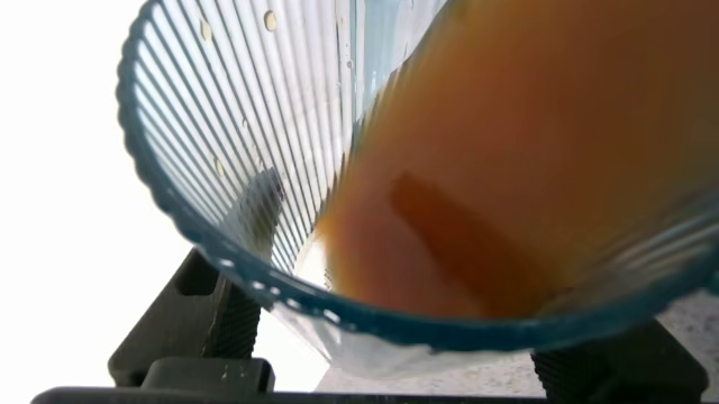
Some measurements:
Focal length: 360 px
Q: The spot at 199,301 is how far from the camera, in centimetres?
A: 7.8
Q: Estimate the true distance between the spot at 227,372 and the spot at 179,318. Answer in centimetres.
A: 2.0
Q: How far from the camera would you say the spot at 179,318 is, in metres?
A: 0.074
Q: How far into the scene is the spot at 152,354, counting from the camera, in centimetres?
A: 6.7
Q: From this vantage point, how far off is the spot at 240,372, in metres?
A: 0.061
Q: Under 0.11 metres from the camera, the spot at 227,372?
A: Yep
